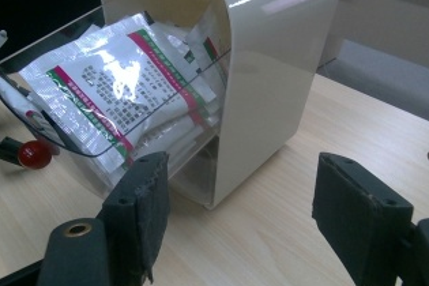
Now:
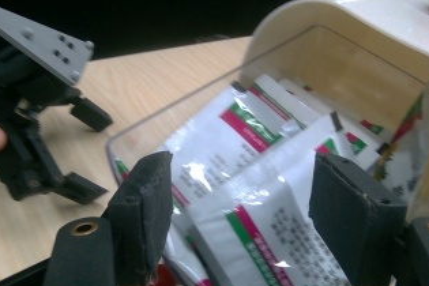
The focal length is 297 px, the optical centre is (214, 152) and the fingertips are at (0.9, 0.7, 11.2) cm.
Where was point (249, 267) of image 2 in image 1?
[65, 101]
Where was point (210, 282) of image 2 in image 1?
[39, 114]
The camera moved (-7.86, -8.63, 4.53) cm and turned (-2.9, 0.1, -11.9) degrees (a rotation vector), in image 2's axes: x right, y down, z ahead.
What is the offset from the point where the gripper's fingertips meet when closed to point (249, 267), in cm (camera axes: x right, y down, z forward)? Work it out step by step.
Match in image 1: (65, 101)
Lens distortion: small
Without the rotation = (65, 101) rotated by (2.9, -0.1, 11.9) degrees = (78, 55)
Parallax in y = 55 - 267 = -212 px
Pixels from centre = 55 - 152 = -97 px
Depth = (focal length * move down - pixels from centre * move ahead) / parallax = (297 * (-8.63) - (-97) * 4.53) / (-212) = (-2563.11 - (-439.41)) / (-212) = -2123.7 / (-212) = 10.0 cm
Right of the camera = (x - centre x) * depth / focal length = (249 - 214) * 10.0 / 297 = 1.2 cm
Down from the camera = (y - centre y) * depth / focal length = (267 - 152) * 10.0 / 297 = 3.9 cm
Offset = (right, down, depth) - fingertips = (1.2, 3.9, 10.0) - (0.9, 0.7, 11.2) = (0.3, 3.2, -1.2) cm
Between the fingers? no
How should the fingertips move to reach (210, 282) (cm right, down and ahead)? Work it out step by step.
Match in image 1: (39, 114)
Lens distortion: small
Without the rotation = (39, 114) rotated by (2.9, -0.1, 11.9) degrees = (50, 63)
Parallax in y = 63 - 282 = -219 px
Pixels from centre = 63 - 152 = -89 px
Depth = (focal length * move down - pixels from centre * move ahead) / parallax = (297 * (-8.63) - (-89) * 4.53) / (-219) = (-2563.11 - (-403.17)) / (-219) = -2159.94 / (-219) = 9.9 cm
Right of the camera = (x - centre x) * depth / focal length = (210 - 214) * 9.9 / 297 = -0.1 cm
Down from the camera = (y - centre y) * depth / focal length = (282 - 152) * 9.9 / 297 = 4.3 cm
Offset = (right, down, depth) - fingertips = (-0.1, 4.3, 9.9) - (0.9, 0.7, 11.2) = (-1.0, 3.6, -1.3) cm
Between the fingers? no
